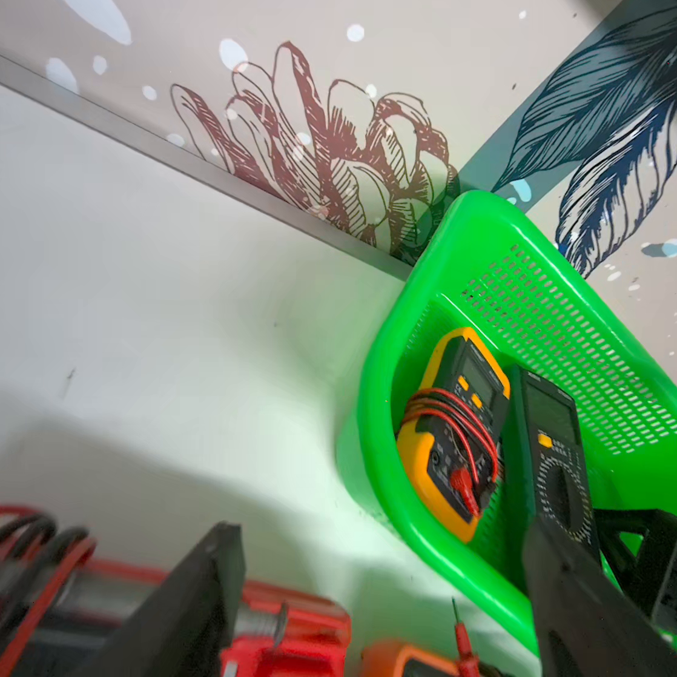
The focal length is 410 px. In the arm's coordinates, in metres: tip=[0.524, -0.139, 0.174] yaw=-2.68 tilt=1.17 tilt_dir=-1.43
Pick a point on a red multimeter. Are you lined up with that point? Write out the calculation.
Red multimeter: at (304, 636)
Going straight down, the gripper lands at: (200, 570)
Error right in the picture ≈ 0.033 m
Error up in the picture ≈ -0.023 m
Picture right, in the arm's axes = (cos(yaw), sin(yaw)) = (cos(-2.68), sin(-2.68)) = (-0.895, -0.445)
Picture up, in the arm's axes = (-sin(yaw), cos(yaw)) = (0.445, -0.895)
Move = error right × picture right + error up × picture up = 0.033 × (-0.895, -0.445) + (-0.023) × (0.445, -0.895) = (-0.040, 0.006) m
Target = tip + move = (0.524, -0.139) + (-0.040, 0.006) = (0.484, -0.133) m
Length of the move = √((-0.040)² + 0.006²) = 0.040 m
Lined up (within 0.02 m)? 0.040 ≥ 0.02, so no
